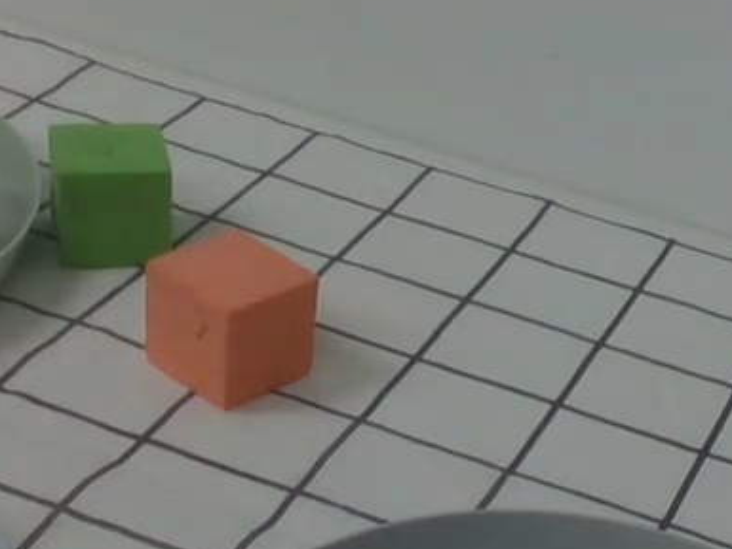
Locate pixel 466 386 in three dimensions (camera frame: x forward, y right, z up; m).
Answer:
(0.535, 0.031, -0.035)

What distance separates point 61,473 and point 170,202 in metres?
0.16

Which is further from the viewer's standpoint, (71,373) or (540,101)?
(540,101)

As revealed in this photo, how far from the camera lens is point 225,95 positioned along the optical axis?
0.69 m

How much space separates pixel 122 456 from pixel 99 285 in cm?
9.3

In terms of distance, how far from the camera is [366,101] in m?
0.67

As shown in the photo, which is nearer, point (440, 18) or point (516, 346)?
point (516, 346)

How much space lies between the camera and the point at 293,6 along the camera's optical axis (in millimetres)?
667

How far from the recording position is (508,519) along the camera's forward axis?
1.468ft

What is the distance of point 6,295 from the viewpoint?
1.851ft

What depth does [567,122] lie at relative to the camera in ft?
2.08

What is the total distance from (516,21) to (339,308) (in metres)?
0.13

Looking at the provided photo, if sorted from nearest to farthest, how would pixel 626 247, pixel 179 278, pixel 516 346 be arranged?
pixel 179 278, pixel 516 346, pixel 626 247

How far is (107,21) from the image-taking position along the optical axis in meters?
0.71

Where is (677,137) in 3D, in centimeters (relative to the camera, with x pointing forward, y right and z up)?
(61.6, 11.2, 5.0)

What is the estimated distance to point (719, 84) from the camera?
598 millimetres

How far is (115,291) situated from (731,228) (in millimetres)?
220

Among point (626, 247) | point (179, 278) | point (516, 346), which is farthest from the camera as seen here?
point (626, 247)

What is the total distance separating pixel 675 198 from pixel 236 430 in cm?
20.6

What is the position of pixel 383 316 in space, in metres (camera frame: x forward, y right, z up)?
(0.567, 0.006, -0.014)

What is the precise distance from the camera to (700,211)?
625mm

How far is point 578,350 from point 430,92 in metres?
0.14
